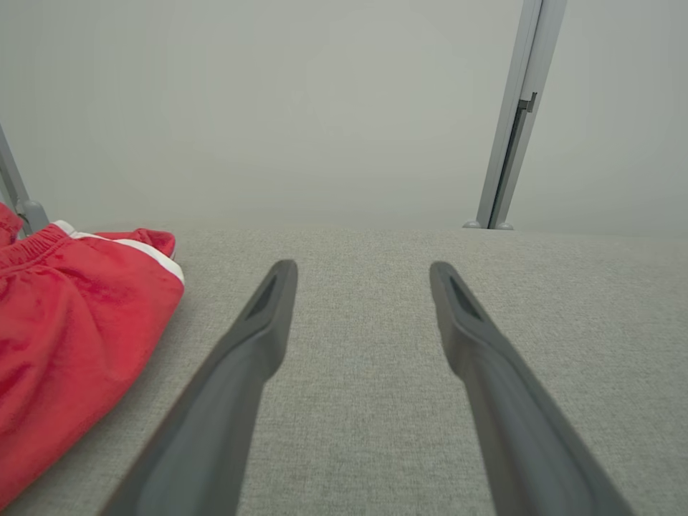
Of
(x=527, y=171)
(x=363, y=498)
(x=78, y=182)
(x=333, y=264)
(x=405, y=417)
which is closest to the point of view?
(x=363, y=498)

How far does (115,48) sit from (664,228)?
114.5 cm

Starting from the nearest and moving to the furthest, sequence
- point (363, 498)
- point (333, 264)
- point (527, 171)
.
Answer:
point (363, 498) → point (333, 264) → point (527, 171)

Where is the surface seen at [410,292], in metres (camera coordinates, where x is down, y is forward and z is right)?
(0.029, 0.307, 0.059)

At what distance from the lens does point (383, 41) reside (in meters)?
0.579

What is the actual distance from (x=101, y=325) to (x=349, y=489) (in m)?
0.168

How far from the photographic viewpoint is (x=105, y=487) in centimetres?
18.3

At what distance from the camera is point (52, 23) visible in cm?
62.0

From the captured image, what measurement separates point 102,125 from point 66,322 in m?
0.671

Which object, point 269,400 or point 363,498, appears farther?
point 269,400

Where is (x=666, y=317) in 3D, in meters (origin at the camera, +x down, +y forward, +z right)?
(0.051, 0.275, 0.276)

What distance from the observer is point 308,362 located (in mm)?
244

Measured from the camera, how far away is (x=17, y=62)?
2.169 ft

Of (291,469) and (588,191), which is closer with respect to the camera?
(291,469)

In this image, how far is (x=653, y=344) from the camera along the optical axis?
24.9 centimetres

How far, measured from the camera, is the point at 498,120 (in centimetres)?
62.3

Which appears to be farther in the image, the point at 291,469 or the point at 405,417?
the point at 405,417

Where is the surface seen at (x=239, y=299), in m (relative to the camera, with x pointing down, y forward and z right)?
(0.034, 0.302, -0.086)

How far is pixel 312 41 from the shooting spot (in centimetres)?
59.3

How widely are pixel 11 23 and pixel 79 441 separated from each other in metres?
0.808

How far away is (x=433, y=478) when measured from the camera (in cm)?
18.1

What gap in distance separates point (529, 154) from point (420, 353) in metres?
0.575

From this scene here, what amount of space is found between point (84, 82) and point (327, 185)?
487 millimetres
